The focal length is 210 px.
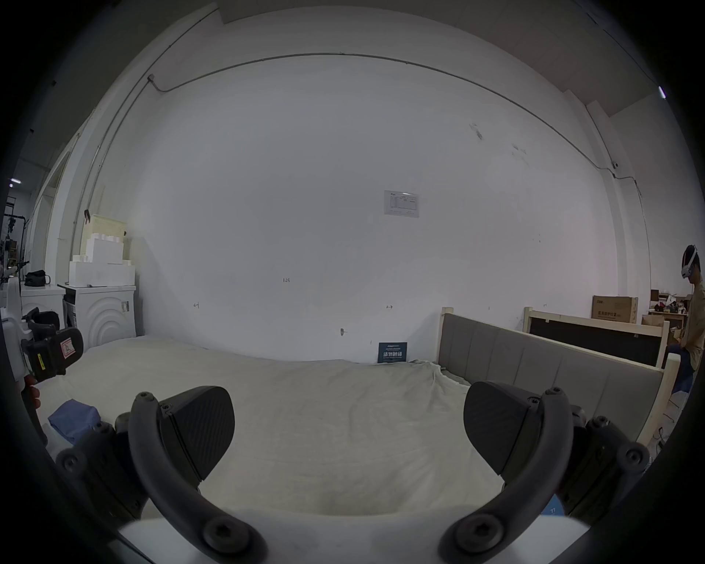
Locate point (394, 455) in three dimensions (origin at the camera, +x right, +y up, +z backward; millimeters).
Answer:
(112, -461, -425)

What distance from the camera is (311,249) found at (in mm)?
1192

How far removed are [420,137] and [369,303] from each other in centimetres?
125.1

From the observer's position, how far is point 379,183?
122.0 cm

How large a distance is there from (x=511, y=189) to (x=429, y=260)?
1065 millimetres

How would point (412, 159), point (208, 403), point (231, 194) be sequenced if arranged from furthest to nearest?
1. point (412, 159)
2. point (231, 194)
3. point (208, 403)

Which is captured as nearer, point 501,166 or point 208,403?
point 208,403

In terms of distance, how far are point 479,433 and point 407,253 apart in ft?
4.02

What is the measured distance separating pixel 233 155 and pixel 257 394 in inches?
59.22

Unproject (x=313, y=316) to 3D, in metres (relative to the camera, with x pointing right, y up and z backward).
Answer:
(-0.230, -0.195, -1.188)

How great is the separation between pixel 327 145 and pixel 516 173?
1621 millimetres

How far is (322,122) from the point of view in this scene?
1195 millimetres

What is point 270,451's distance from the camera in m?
0.41

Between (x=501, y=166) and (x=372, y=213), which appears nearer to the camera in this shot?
(x=372, y=213)

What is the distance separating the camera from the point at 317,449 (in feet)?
1.46

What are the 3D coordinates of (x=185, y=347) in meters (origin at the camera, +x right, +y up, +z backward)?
(-1.054, -0.410, -0.994)

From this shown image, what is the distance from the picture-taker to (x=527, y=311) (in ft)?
4.14

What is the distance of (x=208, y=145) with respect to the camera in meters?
1.14

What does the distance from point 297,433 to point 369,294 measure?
84.9cm

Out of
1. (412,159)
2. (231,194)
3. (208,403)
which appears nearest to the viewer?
(208,403)

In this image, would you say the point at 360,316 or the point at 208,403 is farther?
the point at 360,316

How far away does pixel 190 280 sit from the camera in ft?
3.72

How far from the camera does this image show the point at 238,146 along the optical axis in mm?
1154
